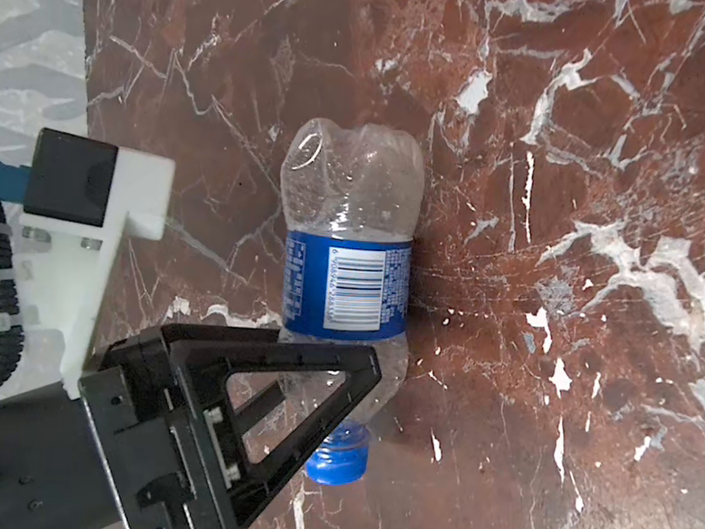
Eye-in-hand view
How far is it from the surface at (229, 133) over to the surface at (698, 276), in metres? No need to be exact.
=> 0.35 metres
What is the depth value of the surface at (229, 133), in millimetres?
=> 451 millimetres
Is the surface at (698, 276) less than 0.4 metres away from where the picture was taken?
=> yes
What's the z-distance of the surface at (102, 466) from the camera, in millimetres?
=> 241 millimetres
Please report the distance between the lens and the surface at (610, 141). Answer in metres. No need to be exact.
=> 0.21 metres
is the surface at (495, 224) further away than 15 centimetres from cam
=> yes
